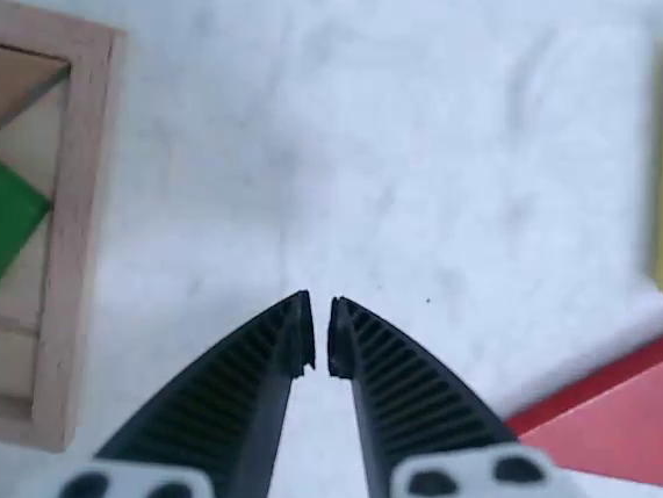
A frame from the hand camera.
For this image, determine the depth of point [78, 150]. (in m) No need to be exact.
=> 0.14 m
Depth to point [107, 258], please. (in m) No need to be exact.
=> 0.15 m
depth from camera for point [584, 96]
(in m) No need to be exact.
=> 0.13 m
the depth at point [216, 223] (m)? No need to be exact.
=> 0.14 m
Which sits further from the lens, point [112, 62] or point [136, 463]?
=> point [112, 62]
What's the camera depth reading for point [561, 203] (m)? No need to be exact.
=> 0.14 m
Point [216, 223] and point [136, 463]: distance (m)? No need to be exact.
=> 0.07 m
